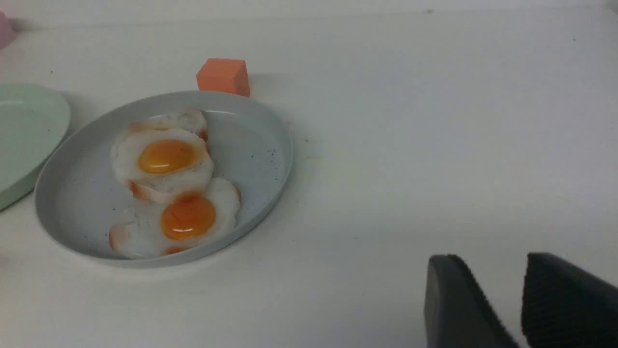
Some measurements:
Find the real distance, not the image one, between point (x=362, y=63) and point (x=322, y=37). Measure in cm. 7.7 centimeters
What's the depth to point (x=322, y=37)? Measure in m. 0.510 meters
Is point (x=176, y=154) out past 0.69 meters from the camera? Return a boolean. false
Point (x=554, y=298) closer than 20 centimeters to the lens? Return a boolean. true
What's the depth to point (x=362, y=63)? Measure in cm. 46.1 centimeters
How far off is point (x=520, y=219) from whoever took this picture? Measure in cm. 29.8 centimeters
